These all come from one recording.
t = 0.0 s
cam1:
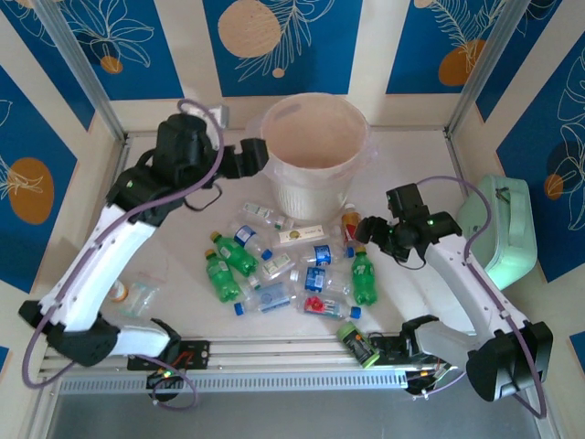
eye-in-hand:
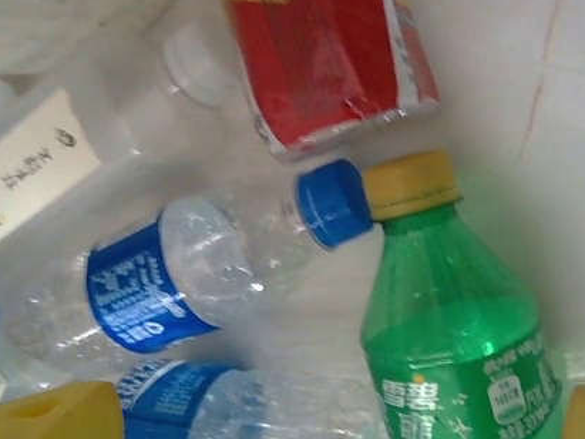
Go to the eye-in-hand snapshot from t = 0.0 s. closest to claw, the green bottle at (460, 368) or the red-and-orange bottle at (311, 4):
the green bottle
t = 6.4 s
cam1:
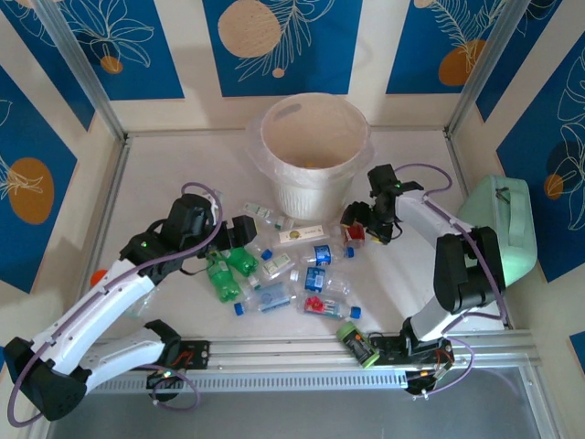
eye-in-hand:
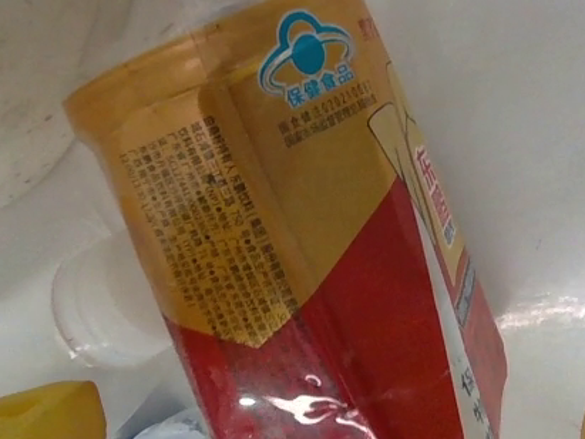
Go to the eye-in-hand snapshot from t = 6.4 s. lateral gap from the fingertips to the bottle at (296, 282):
left 0.3 in
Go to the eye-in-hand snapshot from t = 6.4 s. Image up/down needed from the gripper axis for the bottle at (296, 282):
up
